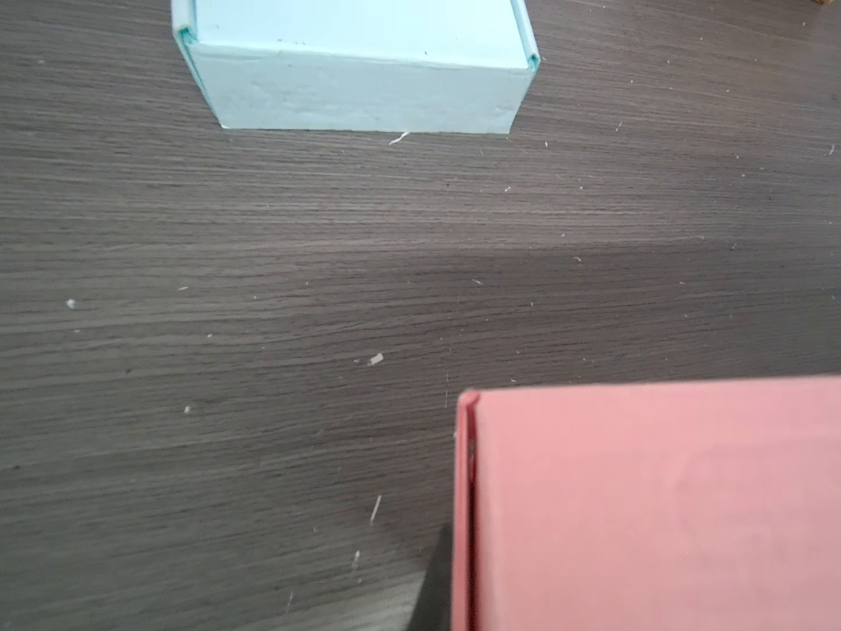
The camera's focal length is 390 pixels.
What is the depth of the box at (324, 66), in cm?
16.9
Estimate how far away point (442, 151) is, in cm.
21.1
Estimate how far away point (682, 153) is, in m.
0.261
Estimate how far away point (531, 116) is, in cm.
23.4
